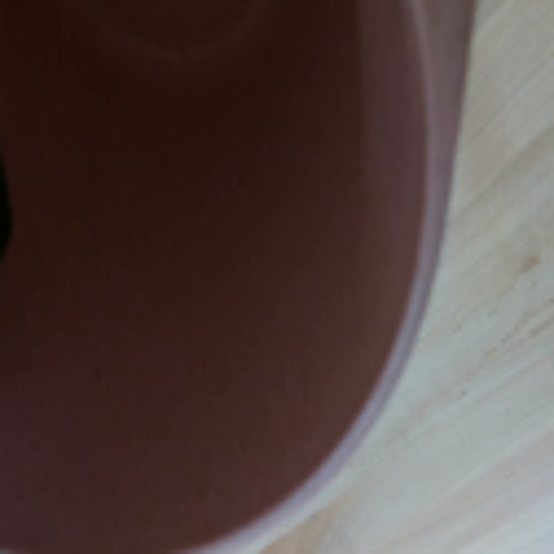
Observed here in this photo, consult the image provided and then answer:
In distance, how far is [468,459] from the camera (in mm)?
227

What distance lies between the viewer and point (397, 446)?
223mm

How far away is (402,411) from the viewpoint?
21.3cm

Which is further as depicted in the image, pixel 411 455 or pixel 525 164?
pixel 411 455

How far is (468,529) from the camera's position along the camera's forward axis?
25.1 cm

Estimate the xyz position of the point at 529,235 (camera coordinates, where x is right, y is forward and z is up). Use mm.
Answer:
(80, 173, 10)

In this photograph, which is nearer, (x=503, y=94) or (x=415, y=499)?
(x=503, y=94)

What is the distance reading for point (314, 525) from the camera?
248 millimetres

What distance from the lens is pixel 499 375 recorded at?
0.20m

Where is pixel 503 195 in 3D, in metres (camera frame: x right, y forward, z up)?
(0.069, 0.166, 0.019)

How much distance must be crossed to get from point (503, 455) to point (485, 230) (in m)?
0.09

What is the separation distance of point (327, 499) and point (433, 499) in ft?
0.15

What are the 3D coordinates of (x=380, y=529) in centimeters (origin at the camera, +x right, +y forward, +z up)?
(4.7, 25.1, -8.7)

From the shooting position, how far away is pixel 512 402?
0.692ft

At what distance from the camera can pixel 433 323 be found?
0.19m

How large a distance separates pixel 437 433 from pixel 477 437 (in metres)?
0.02

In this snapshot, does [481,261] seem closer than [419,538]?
Yes

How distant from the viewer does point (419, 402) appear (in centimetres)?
21.0

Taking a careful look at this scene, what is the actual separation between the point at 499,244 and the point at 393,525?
0.394 feet

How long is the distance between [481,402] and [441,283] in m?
0.05

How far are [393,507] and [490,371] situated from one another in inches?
2.76
